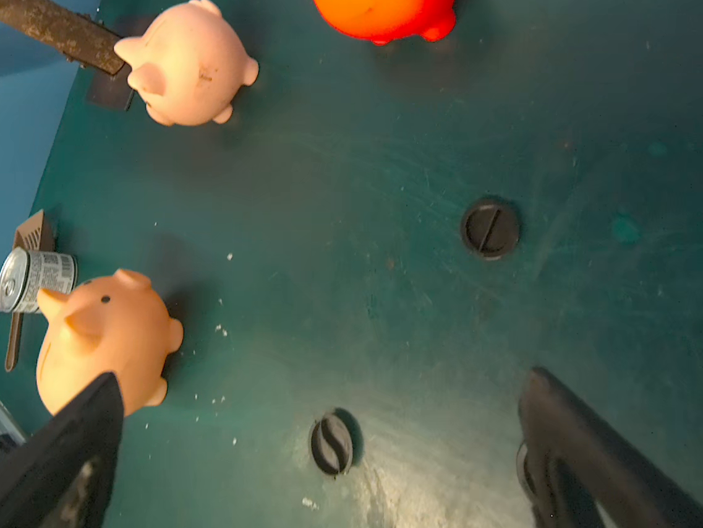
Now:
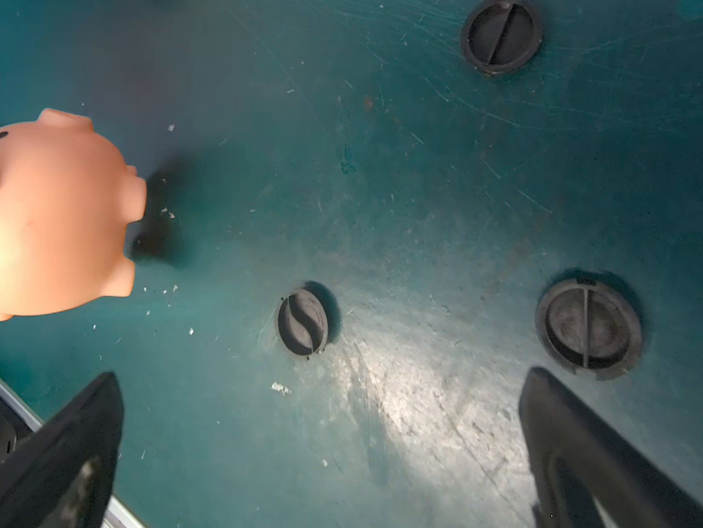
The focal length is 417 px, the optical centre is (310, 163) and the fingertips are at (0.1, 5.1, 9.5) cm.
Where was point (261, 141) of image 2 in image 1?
[304, 280]
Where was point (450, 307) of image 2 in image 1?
[452, 446]
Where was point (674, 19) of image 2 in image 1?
[610, 238]
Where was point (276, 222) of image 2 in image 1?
[313, 351]
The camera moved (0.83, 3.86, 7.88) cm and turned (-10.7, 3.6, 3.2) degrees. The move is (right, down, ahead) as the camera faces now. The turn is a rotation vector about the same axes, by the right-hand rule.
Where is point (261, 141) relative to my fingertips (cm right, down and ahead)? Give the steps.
In image 1: (304, 280)
Lens distortion: small, but non-square pixels can throw off triangulation
Depth by eye ≈ 27.3 cm
Right of the camera = (x − centre x) × depth / focal length = (261 − 310) × 27.3 / 417 = -3.2 cm
Down from the camera = (y − centre y) × depth / focal length = (141 − 163) × 27.3 / 417 = -1.4 cm
From the fingertips = (right, down, depth) − fingertips = (-3.2, -1.4, 27.3) − (0.1, 5.1, 9.5) = (-3.3, -6.5, 17.8) cm
Between the fingers? no
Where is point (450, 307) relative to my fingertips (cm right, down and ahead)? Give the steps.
In image 1: (452, 446)
Lens distortion: small
Without the rotation = (452, 446) rotated by (10.7, -3.6, -3.2) degrees = (423, 334)
Parallax in x = 423 − 450 = -27 px
Pixels from centre = 423 − 310 = 113 px
Depth = (focal length × move right − pixels from centre × move ahead) / parallax = (417 × 0.83 − 113 × 7.88) / (-27) = (346.11 − 890.44) / (-27) = -544.33 / (-27) = 20.2 cm
Right of the camera ≈ 6.7 cm
Down from the camera ≈ 6.5 cm
From the fingertips = (right, down, depth) − fingertips = (6.7, 6.5, 20.2) − (0.1, 5.1, 9.5) = (6.6, 1.4, 10.7) cm
Between the fingers? no
